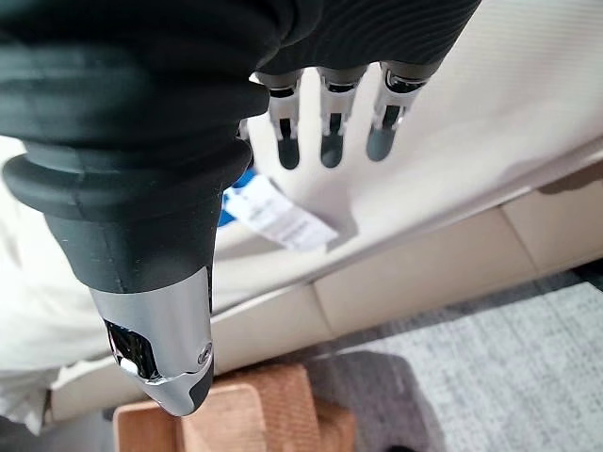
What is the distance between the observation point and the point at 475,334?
0.47 metres

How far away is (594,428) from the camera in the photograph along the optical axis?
382 millimetres

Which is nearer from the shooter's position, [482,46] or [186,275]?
[186,275]

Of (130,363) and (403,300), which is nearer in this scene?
(130,363)

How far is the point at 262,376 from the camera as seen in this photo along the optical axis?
0.42 metres

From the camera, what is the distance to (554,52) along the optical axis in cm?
17.3

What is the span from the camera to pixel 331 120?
14.1 centimetres

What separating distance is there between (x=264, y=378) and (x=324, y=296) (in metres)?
0.16

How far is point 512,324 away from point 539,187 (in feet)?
0.91

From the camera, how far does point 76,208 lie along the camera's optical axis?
4.8 cm

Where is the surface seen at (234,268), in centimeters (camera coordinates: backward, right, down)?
(-32.6, -6.1, 3.5)

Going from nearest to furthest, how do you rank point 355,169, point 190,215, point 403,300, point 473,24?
1. point 190,215
2. point 473,24
3. point 355,169
4. point 403,300

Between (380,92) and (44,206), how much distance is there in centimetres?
12.7

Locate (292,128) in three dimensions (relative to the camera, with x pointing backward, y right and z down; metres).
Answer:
(-0.149, 0.001, -0.054)

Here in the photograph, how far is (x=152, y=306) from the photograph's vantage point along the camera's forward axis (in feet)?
0.21

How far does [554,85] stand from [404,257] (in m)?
0.18

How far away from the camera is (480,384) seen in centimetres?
45.6

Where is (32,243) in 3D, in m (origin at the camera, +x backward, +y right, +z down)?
(-0.377, -0.326, 0.009)

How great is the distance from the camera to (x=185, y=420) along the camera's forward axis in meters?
0.62

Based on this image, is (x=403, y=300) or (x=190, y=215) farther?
(x=403, y=300)

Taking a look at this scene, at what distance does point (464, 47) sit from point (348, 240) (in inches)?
6.55

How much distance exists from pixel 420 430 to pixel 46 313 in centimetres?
59.8

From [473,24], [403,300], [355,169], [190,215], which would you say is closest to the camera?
[190,215]
